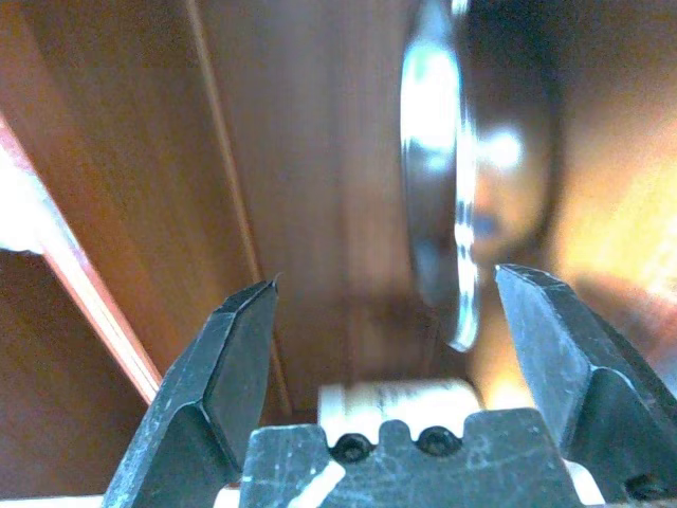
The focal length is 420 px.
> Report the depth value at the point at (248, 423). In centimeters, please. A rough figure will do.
8 centimeters.
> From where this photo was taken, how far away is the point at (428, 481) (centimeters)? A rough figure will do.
6 centimeters.
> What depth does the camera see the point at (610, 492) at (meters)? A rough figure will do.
0.07 meters.
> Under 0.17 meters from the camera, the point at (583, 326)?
Yes.
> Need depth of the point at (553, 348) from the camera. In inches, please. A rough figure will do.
3 inches.
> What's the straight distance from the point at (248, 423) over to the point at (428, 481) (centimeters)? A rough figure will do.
4 centimeters.
